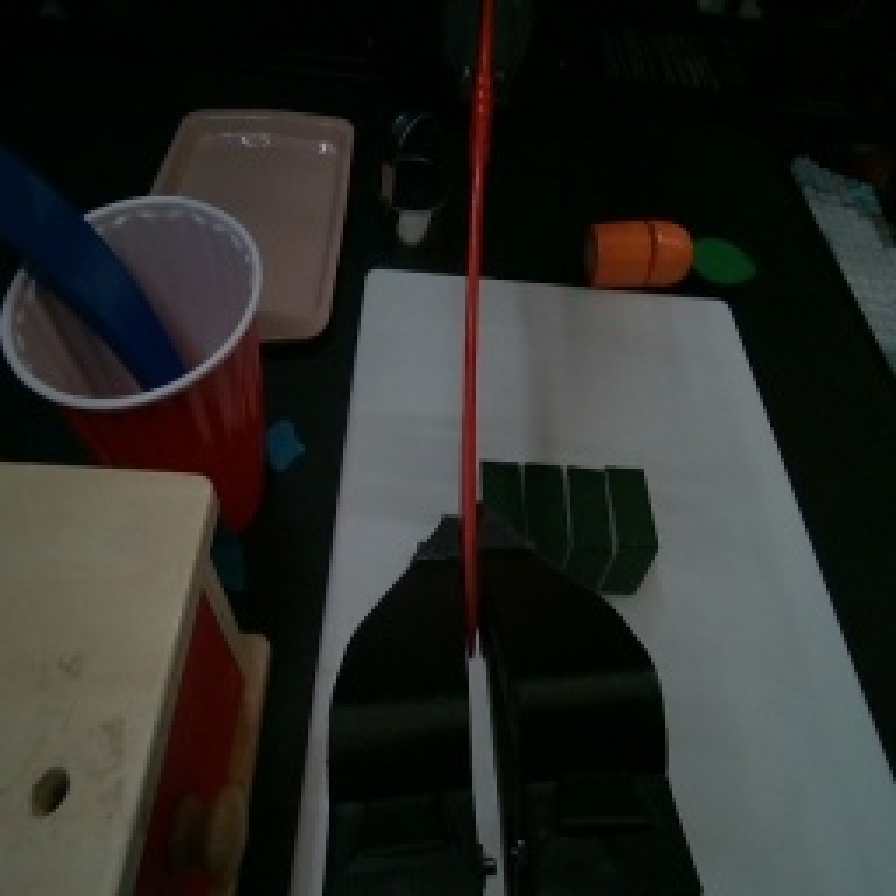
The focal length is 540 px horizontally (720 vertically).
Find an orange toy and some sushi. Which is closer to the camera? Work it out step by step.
Orange toy: at (635, 250), depth ≈ 36.7 cm
Sushi: at (561, 516), depth ≈ 24.5 cm
Depths: 24.5 < 36.7
Closer to the camera: sushi
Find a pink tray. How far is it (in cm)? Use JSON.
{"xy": [264, 173], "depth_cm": 41.2}
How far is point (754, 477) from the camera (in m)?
0.312
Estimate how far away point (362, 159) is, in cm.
43.3
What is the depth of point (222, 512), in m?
0.251
